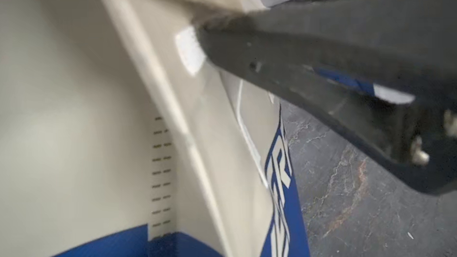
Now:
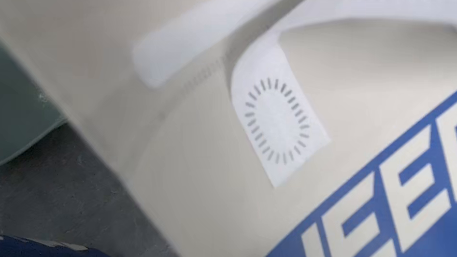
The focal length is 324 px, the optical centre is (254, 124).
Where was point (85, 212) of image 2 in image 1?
out of view
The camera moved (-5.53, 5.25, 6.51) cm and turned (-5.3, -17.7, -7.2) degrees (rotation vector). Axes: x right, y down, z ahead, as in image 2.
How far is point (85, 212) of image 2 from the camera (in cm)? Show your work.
In image 1: out of view, so can't triangulate
Depth ≈ 30.7 cm
